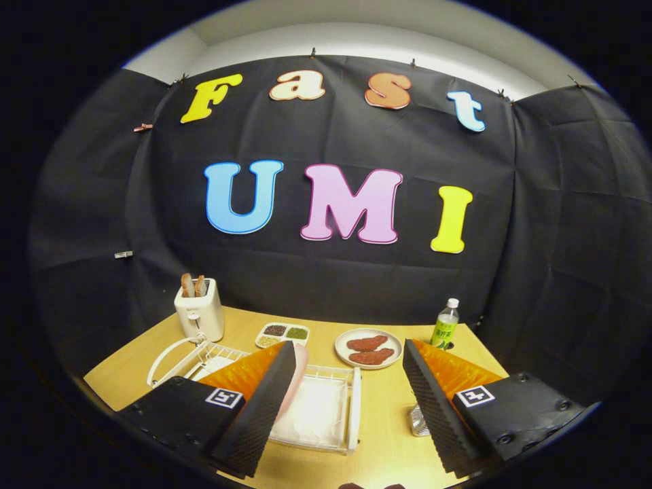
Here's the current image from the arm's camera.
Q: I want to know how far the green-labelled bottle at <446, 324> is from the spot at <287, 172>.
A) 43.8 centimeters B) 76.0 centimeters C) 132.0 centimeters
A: B
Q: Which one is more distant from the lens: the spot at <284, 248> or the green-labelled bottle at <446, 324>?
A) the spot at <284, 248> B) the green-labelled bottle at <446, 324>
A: A
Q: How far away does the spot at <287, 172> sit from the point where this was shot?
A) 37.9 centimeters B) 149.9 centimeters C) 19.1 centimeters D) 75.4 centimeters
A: D
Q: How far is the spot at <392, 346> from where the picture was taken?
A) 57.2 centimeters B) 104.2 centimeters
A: A
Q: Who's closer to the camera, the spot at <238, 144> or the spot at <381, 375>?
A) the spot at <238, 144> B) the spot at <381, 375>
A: B
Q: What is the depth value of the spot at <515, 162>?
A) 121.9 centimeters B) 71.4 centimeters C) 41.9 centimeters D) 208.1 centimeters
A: B
